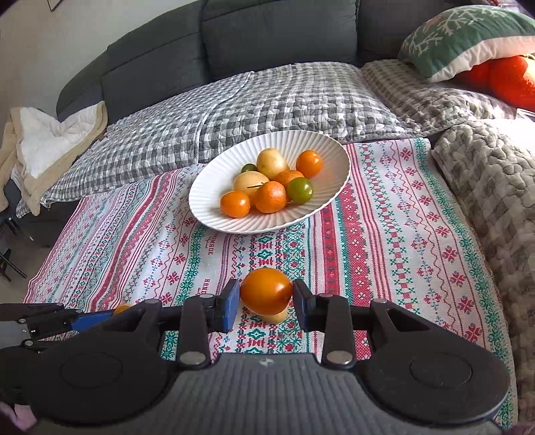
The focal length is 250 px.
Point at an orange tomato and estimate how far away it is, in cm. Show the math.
Pixel: (266, 289)
Edge pixels: (266, 267), (266, 315)
Size in pixels = 315 − 267 = 48 px
Actual size ≈ 2.8 cm
Depth = focal length × actual size / size in pixels = 250 × 2.8 / 48 = 14.6 cm
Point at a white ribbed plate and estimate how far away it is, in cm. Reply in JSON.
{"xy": [214, 180], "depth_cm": 34.8}
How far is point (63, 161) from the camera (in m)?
0.786
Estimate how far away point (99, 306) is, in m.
0.267
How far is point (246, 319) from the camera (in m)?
0.222
